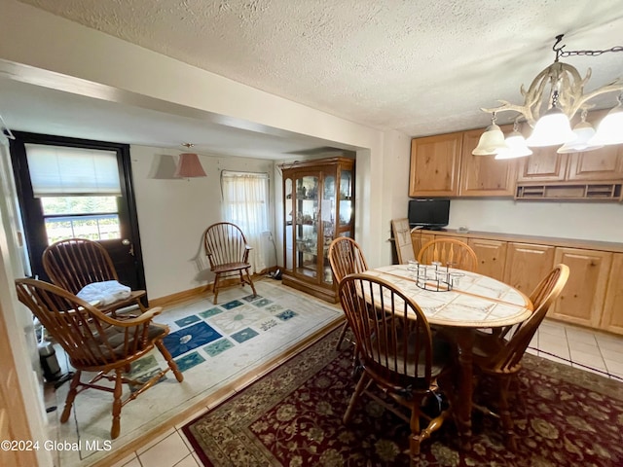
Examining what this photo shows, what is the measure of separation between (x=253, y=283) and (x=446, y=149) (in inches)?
132

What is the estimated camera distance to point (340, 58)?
58.0 inches

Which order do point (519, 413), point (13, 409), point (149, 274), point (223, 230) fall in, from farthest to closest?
point (223, 230)
point (149, 274)
point (519, 413)
point (13, 409)

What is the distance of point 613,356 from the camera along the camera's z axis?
86.1 inches

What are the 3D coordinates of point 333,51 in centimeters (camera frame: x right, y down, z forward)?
(12, -102, 139)

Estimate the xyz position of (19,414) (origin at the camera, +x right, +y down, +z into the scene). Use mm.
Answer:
(-1050, 654, 901)

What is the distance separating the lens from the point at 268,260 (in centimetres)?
474

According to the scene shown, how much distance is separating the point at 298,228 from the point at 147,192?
6.93ft

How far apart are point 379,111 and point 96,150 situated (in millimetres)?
3210

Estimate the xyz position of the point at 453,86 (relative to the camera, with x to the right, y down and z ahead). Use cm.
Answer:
(105, -110, 186)

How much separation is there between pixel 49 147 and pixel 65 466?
2912 mm

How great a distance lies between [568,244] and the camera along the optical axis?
99.5 inches

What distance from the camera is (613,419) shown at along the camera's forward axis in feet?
5.18

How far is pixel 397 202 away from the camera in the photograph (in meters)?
3.45

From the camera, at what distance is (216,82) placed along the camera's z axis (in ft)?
5.29

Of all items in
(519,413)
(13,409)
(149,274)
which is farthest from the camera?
(149,274)

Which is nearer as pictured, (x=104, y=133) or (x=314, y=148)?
(x=104, y=133)

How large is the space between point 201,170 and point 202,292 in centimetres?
184

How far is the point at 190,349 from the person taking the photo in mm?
2387

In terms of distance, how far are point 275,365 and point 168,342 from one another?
3.81 feet

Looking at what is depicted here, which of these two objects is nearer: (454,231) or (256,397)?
(256,397)

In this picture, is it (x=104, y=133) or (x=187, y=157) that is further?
(x=187, y=157)

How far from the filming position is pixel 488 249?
2.96m
